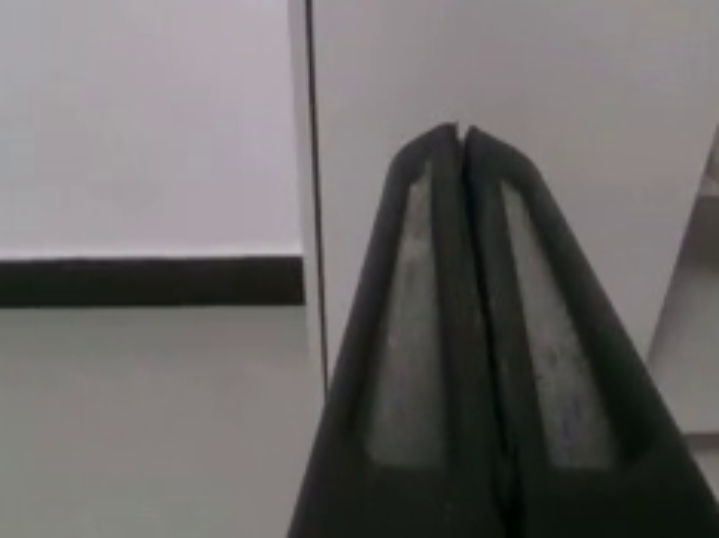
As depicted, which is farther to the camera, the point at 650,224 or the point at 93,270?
the point at 93,270

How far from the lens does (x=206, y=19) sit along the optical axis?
82.3cm

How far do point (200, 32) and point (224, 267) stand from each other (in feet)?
0.90

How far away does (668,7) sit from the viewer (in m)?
0.52

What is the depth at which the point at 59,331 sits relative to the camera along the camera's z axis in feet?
3.41

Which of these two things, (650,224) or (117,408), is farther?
(117,408)

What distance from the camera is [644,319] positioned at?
2.311 ft

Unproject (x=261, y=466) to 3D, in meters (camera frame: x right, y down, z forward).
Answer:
(-0.091, 0.182, 0.946)

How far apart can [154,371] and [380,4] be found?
1.956ft

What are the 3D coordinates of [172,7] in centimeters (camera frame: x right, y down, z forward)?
(-15.3, -21.5, 81.3)

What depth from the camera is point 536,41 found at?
20.83 inches

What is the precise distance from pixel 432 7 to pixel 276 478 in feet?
1.81

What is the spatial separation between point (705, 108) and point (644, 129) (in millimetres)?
36

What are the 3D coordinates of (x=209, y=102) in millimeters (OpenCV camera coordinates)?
(-133, -148, 884)

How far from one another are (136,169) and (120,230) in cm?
8.2

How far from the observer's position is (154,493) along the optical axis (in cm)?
93.1

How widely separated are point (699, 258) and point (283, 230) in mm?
396

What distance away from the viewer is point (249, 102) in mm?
885

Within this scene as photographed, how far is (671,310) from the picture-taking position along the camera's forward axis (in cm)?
88.8

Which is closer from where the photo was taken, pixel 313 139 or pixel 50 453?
pixel 313 139

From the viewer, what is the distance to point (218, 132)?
908 mm
